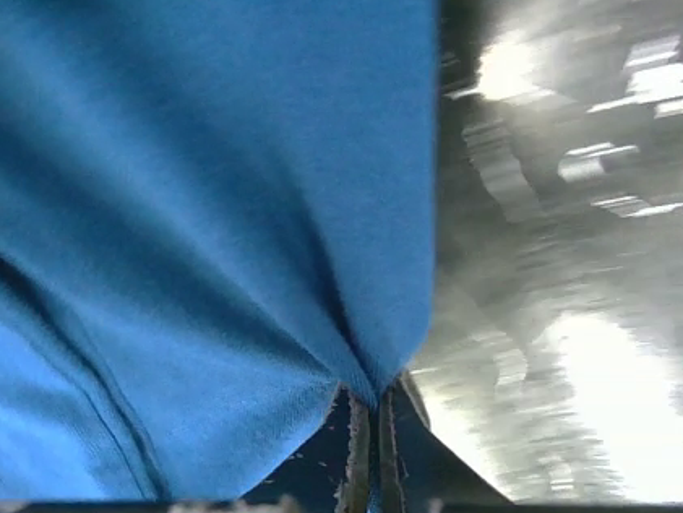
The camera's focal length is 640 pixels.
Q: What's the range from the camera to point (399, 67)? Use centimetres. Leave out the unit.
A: 10.9
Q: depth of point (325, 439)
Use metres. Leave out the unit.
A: 0.102
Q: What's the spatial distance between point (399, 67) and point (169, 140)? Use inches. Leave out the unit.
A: 1.7
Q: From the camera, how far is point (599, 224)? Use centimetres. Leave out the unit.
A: 12.5
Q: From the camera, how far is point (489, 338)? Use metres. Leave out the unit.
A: 0.141
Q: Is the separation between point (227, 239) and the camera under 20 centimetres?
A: Yes
